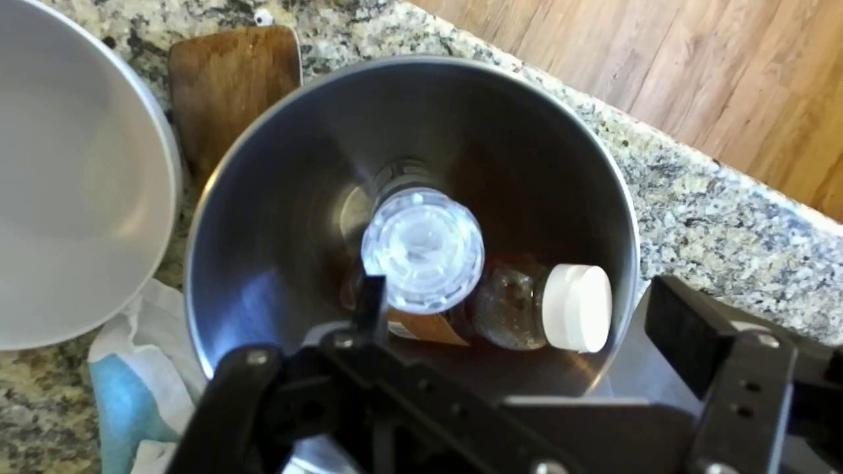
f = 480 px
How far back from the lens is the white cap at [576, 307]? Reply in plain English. The distance from the camera to the white cap at [576, 307] is 8.3 inches.
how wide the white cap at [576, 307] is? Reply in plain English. For the white cap at [576, 307], the width is 1.3 inches.
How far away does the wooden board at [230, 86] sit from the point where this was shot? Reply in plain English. The camera is separated from the wooden board at [230, 86] by 10.8 inches.
